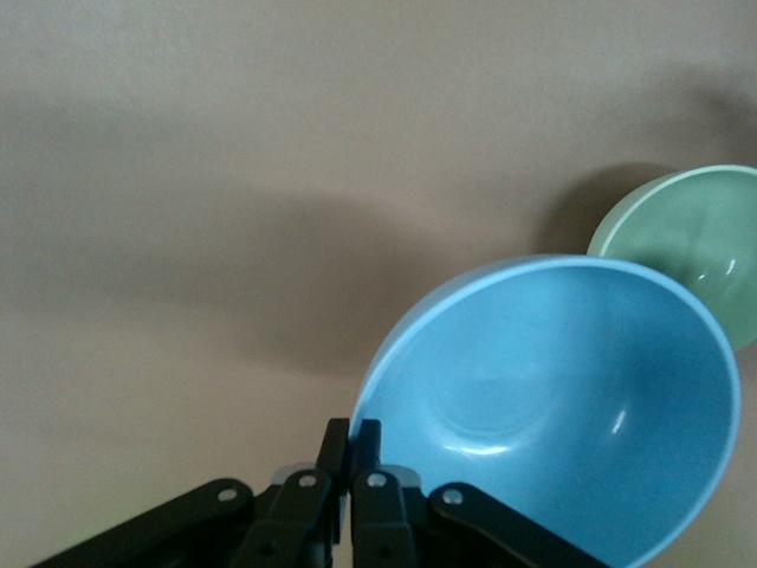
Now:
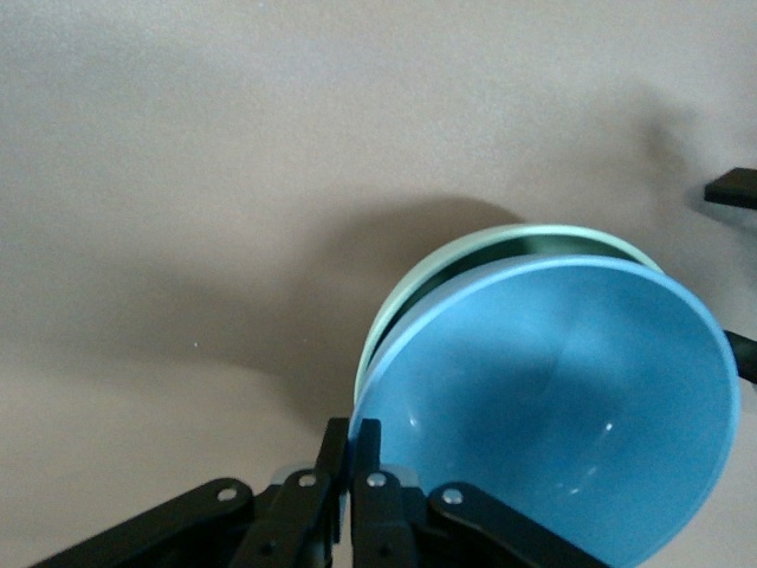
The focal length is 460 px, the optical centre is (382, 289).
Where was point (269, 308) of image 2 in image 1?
[506, 257]
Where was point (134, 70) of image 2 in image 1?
[423, 131]
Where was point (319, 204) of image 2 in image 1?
[533, 186]
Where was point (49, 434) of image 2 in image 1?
hidden
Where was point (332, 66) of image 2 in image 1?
[535, 102]
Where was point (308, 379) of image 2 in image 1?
hidden
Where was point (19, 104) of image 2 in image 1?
[365, 165]
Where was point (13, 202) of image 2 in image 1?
[362, 220]
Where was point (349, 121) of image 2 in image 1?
[547, 132]
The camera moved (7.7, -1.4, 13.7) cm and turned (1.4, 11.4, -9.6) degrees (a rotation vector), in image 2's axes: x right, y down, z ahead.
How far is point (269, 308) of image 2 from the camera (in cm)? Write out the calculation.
Same point in image 1: (506, 257)
Lens distortion: small
Without the rotation = (506, 257) rotated by (-1.4, -11.4, 9.6) degrees = (414, 282)
Shift in x = 414 - 269 = 145 px
Pixels from centre = 414 - 382 = 32 px
Depth = (focal length × move right - pixels from centre × move ahead) / shift = (460 × 7.7 - 32 × 13.7) / 145 = (3542 - 438.4) / 145 = 3103.6 / 145 = 21.4 cm
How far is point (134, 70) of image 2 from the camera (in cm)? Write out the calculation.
Same point in image 1: (423, 131)
Lens distortion: small
Without the rotation = (423, 131) rotated by (-1.4, -11.4, 9.6) degrees = (356, 145)
Shift in x = 356 - 134 = 222 px
Pixels from centre = 356 - 382 = -26 px
Depth = (focal length × move right - pixels from centre × move ahead) / shift = (460 × 7.7 - (-26) × 13.7) / 222 = (3542 - (-356.2)) / 222 = 3898.2 / 222 = 17.6 cm
